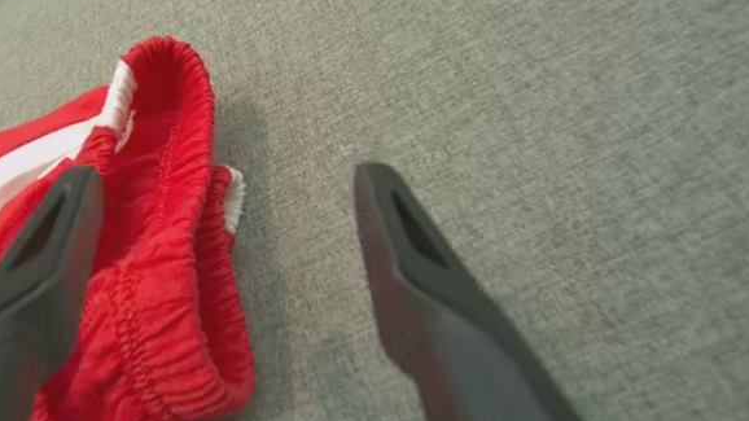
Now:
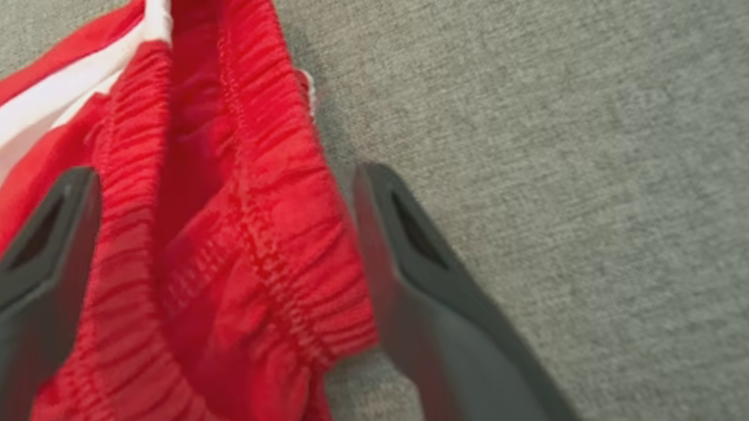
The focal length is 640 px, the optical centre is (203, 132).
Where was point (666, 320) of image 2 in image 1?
hidden
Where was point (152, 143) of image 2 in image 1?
hidden
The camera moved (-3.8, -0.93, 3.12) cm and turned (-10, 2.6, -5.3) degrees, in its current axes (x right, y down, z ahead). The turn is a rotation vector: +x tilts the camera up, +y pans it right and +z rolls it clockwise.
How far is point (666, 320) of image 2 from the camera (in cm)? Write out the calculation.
Match in image 1: hidden, so can't triangulate
Depth ~ 10.7 cm
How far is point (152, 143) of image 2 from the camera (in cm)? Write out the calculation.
Match in image 1: hidden, so can't triangulate
Depth ~ 13.9 cm
